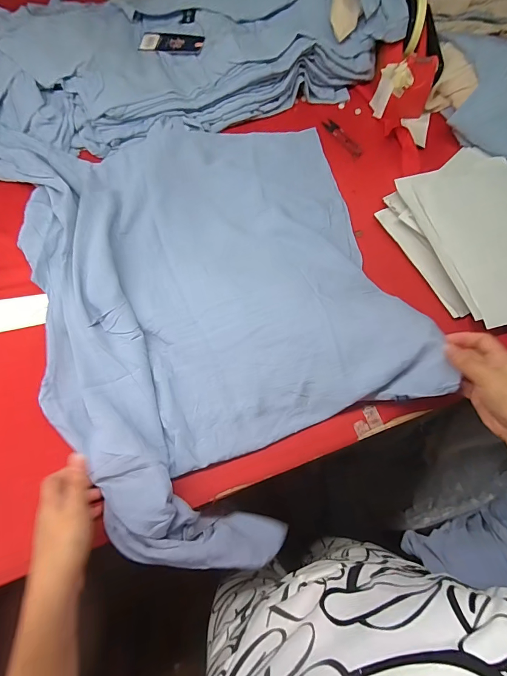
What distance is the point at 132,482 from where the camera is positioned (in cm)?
39.2

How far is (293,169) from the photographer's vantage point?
1.927ft

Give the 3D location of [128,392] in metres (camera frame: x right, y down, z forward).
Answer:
(-0.166, 0.072, 0.450)

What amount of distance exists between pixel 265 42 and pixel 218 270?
428 millimetres

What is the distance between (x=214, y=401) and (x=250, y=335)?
3.87 inches

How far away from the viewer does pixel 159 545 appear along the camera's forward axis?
0.389 m

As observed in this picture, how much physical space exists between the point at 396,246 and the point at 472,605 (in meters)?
0.455

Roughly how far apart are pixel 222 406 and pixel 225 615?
12.22 inches

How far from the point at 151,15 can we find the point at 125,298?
569 millimetres

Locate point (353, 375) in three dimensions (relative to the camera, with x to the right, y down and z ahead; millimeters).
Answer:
(128, 48, 433)

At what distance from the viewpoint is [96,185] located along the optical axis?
56.1 centimetres

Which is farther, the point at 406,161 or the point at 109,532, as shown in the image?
the point at 406,161

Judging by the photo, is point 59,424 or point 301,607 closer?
point 301,607

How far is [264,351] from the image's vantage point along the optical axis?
0.450 metres

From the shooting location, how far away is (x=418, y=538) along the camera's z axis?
620 millimetres

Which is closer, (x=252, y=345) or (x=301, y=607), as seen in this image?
(x=301, y=607)

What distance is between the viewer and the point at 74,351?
463mm

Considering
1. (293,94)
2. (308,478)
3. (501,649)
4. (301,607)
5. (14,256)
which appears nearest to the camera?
(501,649)

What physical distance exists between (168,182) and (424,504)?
0.802 m

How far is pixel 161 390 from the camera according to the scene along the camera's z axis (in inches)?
17.64

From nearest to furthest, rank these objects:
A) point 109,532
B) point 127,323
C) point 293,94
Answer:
point 109,532
point 127,323
point 293,94

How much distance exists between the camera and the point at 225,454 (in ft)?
1.391

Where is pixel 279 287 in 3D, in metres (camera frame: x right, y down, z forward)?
(0.037, -0.071, 0.478)
